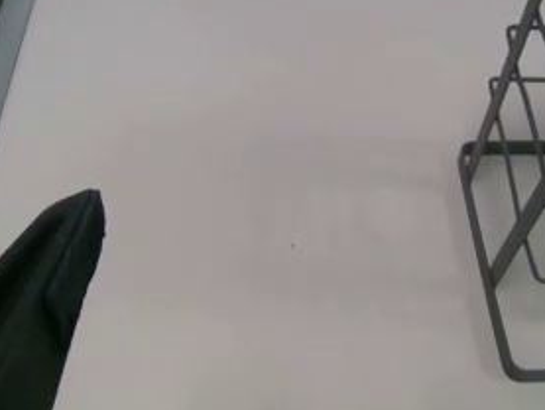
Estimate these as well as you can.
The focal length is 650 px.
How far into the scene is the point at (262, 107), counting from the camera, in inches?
17.2 in.
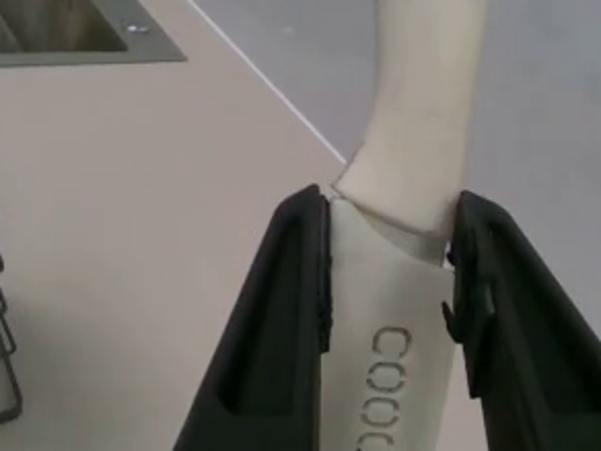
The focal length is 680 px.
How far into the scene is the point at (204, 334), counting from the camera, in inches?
19.6 in.
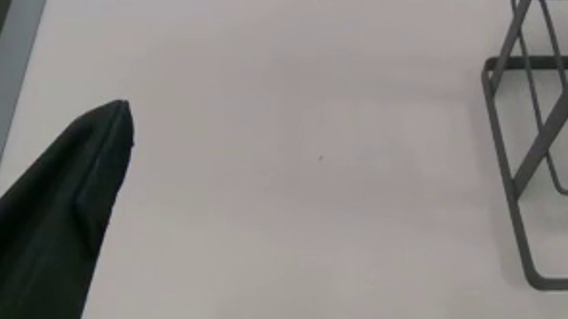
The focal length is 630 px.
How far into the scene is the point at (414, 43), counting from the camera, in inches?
16.6 in.
